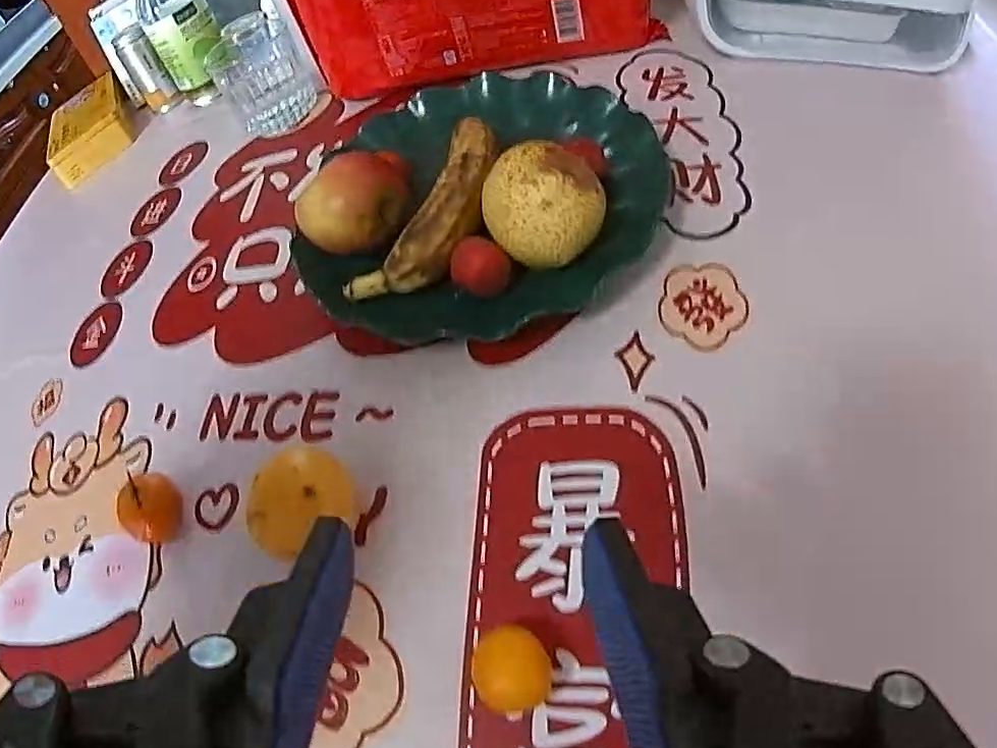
**Question:** If the camera image were flipped horizontally, on which side of the banana at (439,224) would the small tangerine at (149,506) appear, left or right? Answer in JSON.
**Answer:** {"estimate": "right"}

**Question:** Would it be wrong to deny that the banana at (439,224) is to the left of the small tangerine at (149,506), from the camera's perspective? Answer in JSON.
**Answer:** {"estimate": "no"}

**Question:** If you counted objects on each side of the photo's vertical midline, which side's count, left or right, would include the yellow box at (88,132)? Answer in JSON.
**Answer:** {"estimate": "left"}

**Question:** If the arm must grab whichever item is horizontally nearer the left edge of the image, which does it take, the apple at (351,204) or the pear at (545,203)? Answer in JSON.
**Answer:** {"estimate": "the apple"}

